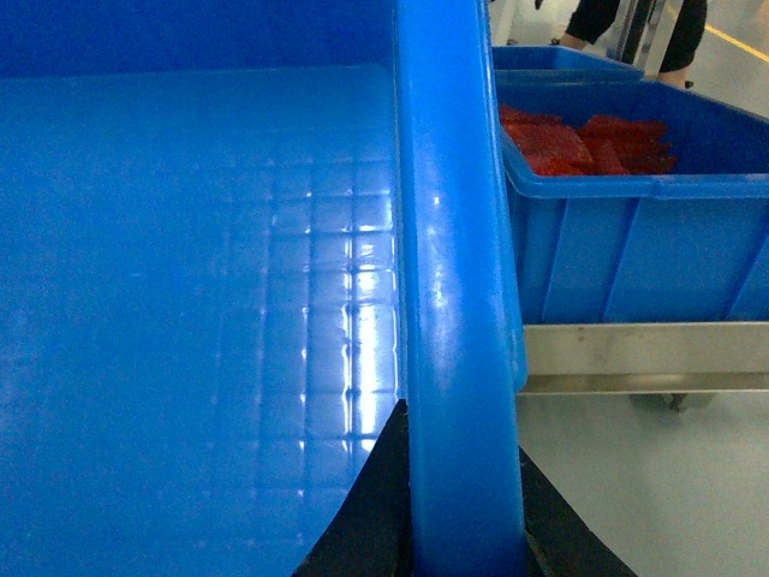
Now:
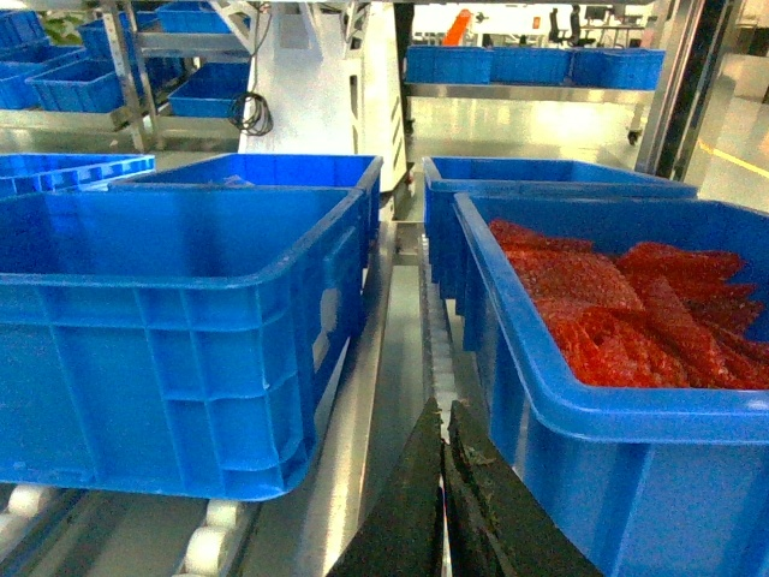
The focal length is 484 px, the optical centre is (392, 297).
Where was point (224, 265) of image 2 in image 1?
hidden
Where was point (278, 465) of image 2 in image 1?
hidden
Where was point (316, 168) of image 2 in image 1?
hidden
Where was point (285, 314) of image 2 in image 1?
hidden
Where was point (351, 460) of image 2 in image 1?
hidden
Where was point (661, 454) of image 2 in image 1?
[575, 213]
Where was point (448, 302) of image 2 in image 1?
hidden
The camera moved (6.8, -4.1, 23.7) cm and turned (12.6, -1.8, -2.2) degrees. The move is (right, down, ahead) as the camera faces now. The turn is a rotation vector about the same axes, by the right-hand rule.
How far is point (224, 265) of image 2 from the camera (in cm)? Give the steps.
Match in image 1: hidden, so can't triangulate
Estimated depth ~ 64.6 cm
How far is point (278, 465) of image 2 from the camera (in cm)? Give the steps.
Match in image 1: hidden, so can't triangulate
Estimated depth ~ 33.6 cm
